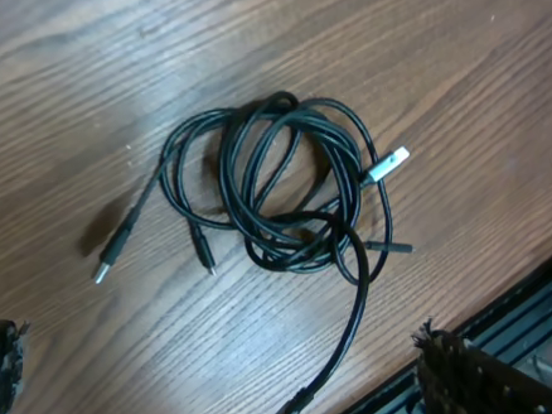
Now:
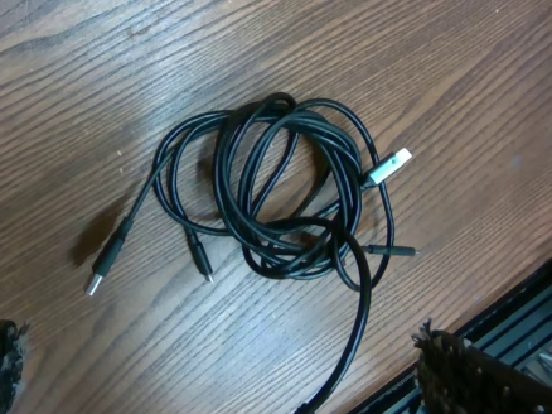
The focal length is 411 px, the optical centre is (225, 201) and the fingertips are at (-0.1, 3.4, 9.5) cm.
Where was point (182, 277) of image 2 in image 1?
[185, 269]
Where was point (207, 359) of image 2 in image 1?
[208, 351]
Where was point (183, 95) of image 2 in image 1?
[190, 92]
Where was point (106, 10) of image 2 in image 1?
[119, 10]
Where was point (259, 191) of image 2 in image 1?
[262, 187]
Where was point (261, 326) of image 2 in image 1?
[262, 320]
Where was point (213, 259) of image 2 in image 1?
[216, 252]
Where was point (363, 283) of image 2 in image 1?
[362, 277]
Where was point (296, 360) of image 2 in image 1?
[295, 355]
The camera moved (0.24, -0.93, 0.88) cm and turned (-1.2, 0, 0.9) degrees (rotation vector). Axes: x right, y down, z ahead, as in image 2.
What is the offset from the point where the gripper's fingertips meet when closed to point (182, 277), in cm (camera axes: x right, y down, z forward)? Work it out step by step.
Match in image 1: (185, 269)
Lens distortion: small
With the camera's turn undone = (185, 269) rotated by (1.2, 0, -0.9) degrees = (186, 261)
Disparity in y = 261 − 277 = -16 px
Pixels from centre = 261 − 201 = 60 px
Depth = (focal length × move down − pixels from centre × move ahead) / disparity = (411 × (-0.93) − 60 × 0.88) / (-16) = (-382.23 − 52.8) / (-16) = -435.03 / (-16) = 27.2 cm
Right of the camera = (x − centre x) × depth / focal length = (182 − 225) × 27.2 / 411 = -2.8 cm
Down from the camera = (y − centre y) × depth / focal length = (277 − 201) × 27.2 / 411 = 5.0 cm
From the fingertips = (right, down, depth) − fingertips = (-2.8, 5.0, 27.2) − (-0.1, 3.4, 9.5) = (-2.7, 1.6, 17.7) cm
Between the fingers? no
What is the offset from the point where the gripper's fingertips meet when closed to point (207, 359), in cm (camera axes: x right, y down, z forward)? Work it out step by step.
Match in image 1: (208, 351)
Lens distortion: small
With the camera's turn undone = (208, 351) rotated by (1.2, 0, -0.9) degrees = (210, 342)
Disparity in y = 342 − 359 = -17 px
Pixels from centre = 342 − 201 = 141 px
Depth = (focal length × move down − pixels from centre × move ahead) / disparity = (411 × (-0.93) − 141 × 0.88) / (-17) = (-382.23 − 124.08) / (-17) = -506.31 / (-17) = 29.8 cm
Right of the camera = (x − centre x) × depth / focal length = (207 − 225) × 29.8 / 411 = -1.3 cm
Down from the camera = (y − centre y) × depth / focal length = (359 − 201) × 29.8 / 411 = 11.5 cm
From the fingertips = (right, down, depth) − fingertips = (-1.3, 11.5, 29.8) − (-0.1, 3.4, 9.5) = (-1.2, 8.1, 20.3) cm
Between the fingers? no
